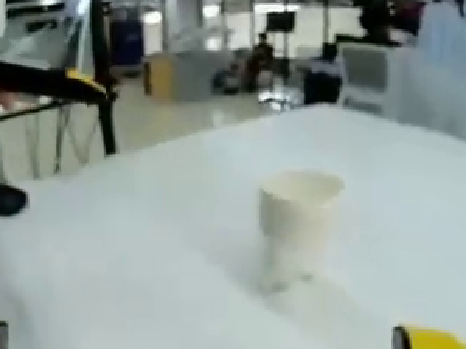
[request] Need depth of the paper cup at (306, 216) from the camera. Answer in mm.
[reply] 241 mm.
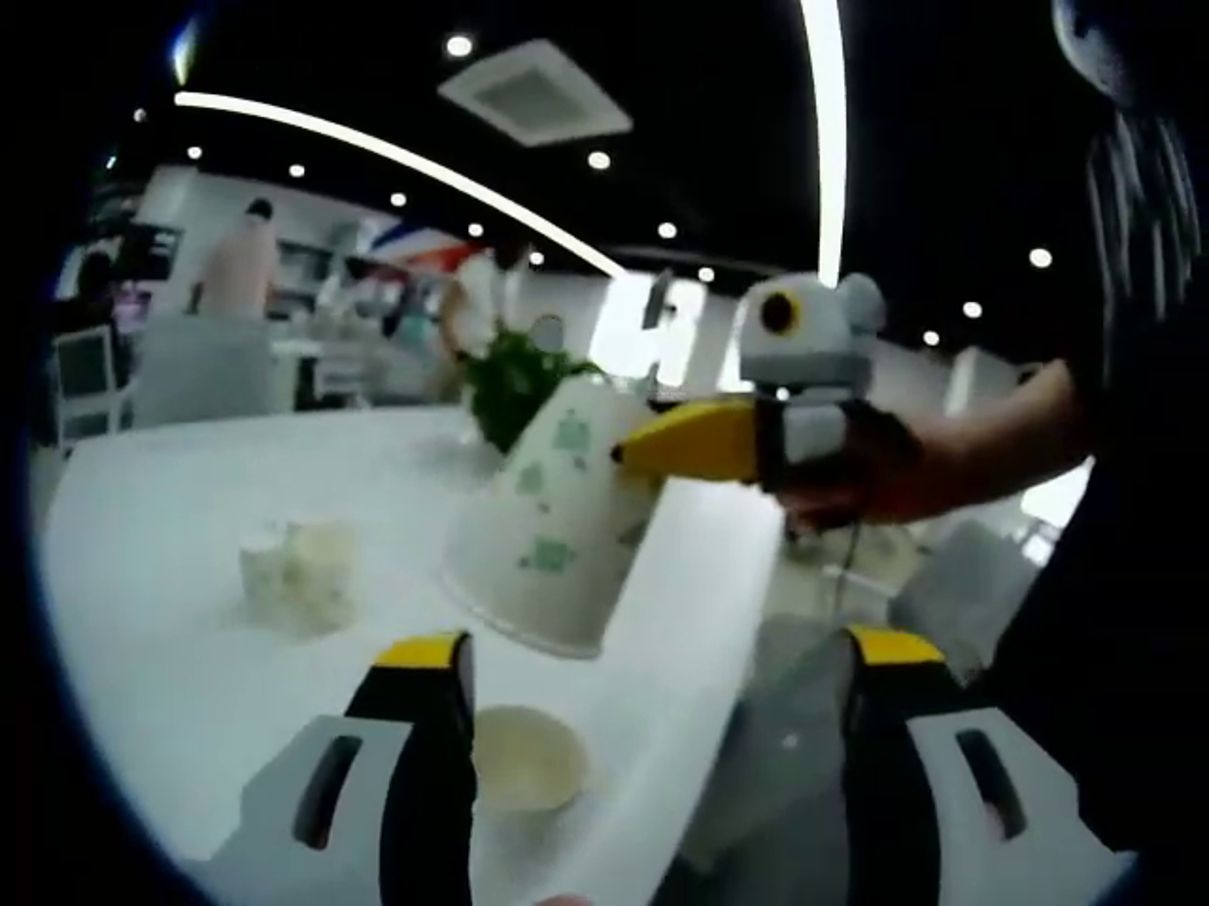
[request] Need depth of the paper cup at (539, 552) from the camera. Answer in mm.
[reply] 111 mm.
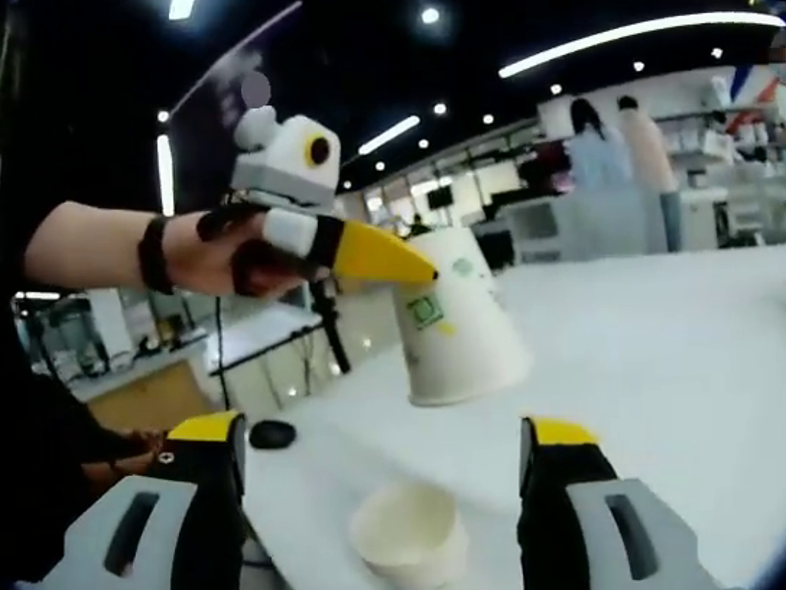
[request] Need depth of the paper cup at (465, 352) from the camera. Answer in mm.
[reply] 139 mm.
